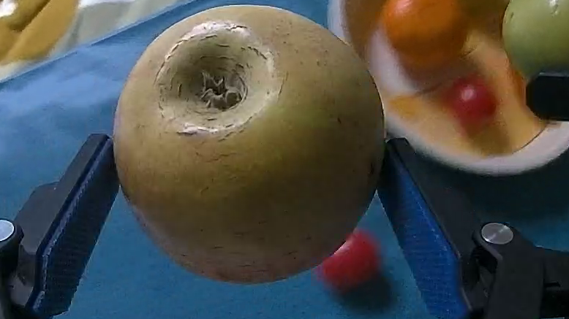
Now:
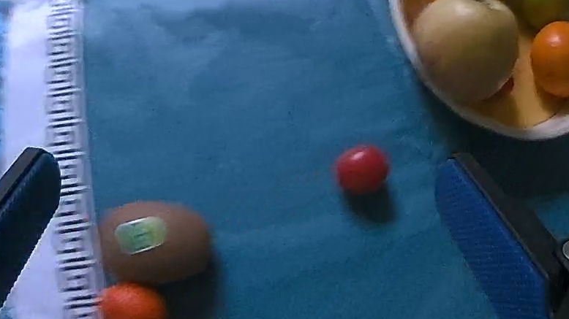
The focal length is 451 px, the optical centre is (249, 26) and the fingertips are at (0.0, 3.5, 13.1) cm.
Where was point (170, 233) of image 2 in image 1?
out of view
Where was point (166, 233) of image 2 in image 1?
out of view
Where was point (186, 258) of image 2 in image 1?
out of view
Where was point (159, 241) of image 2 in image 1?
out of view
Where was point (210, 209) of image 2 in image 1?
out of view
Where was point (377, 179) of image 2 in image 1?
[368, 266]
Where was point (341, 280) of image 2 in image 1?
out of view
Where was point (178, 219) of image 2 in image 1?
out of view
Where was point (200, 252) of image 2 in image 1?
out of view
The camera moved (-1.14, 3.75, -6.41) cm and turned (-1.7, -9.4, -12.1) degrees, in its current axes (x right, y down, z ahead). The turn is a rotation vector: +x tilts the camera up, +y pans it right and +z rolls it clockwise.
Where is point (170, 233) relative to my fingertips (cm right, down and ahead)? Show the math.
Match in image 1: out of view, so can't triangulate
Depth by eye ≈ 22.0 cm
Right of the camera ≈ -4.3 cm
Down from the camera ≈ 11.1 cm
From the fingertips = (right, down, depth) - fingertips = (-4.3, 11.1, 22.0) - (0.0, 3.5, 13.1) = (-4.3, 7.6, 8.9) cm
If I closed now, would that point be between the fingertips? no
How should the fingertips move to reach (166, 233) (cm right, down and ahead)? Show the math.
Match in image 1: out of view, so can't triangulate
Depth by eye ≈ 21.9 cm
Right of the camera ≈ -4.4 cm
Down from the camera ≈ 11.0 cm
From the fingertips = (right, down, depth) - fingertips = (-4.4, 11.0, 21.9) - (0.0, 3.5, 13.1) = (-4.4, 7.5, 8.8) cm
If I closed now, would that point be between the fingertips? no
